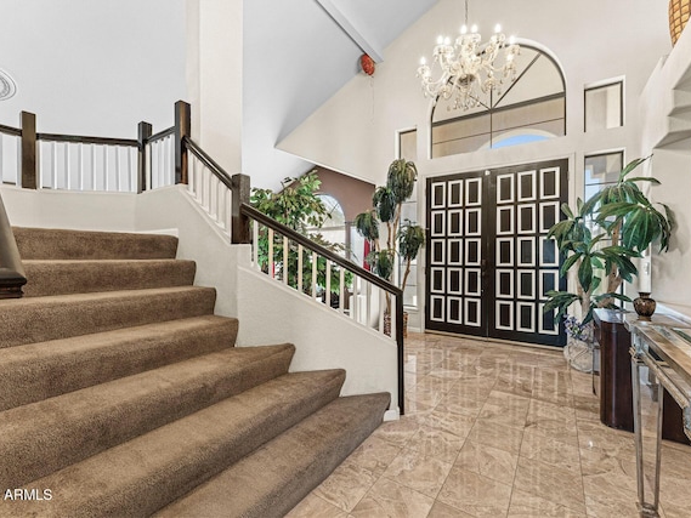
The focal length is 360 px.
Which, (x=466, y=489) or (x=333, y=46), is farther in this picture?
(x=333, y=46)

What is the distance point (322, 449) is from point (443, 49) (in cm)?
372

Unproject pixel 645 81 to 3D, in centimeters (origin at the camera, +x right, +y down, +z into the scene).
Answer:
(331, -195, 383)

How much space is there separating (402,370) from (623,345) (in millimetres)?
1525

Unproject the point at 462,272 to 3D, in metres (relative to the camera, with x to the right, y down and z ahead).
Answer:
(1.68, 0.19, 5.05)

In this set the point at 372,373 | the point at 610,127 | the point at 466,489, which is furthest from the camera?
the point at 610,127

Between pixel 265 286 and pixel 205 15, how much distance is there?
102 inches

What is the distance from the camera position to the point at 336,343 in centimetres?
253

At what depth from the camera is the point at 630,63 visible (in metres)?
3.93

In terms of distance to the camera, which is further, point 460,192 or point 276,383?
point 460,192

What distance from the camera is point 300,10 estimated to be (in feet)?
15.0

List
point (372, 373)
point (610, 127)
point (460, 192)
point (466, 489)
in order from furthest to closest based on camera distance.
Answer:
point (460, 192) > point (610, 127) > point (372, 373) > point (466, 489)

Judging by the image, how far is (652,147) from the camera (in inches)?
125

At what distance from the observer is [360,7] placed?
197 inches

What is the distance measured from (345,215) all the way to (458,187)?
2.66m

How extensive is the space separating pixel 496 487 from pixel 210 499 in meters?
1.37

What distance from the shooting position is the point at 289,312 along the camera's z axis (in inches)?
99.0

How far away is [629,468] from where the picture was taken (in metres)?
1.93

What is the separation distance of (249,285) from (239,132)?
1.83 meters

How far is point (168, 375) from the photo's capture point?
5.99 ft

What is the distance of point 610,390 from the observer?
7.88ft

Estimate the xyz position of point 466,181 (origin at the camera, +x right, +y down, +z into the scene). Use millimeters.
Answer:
(1731, -1105, 5009)

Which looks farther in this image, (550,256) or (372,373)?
(550,256)
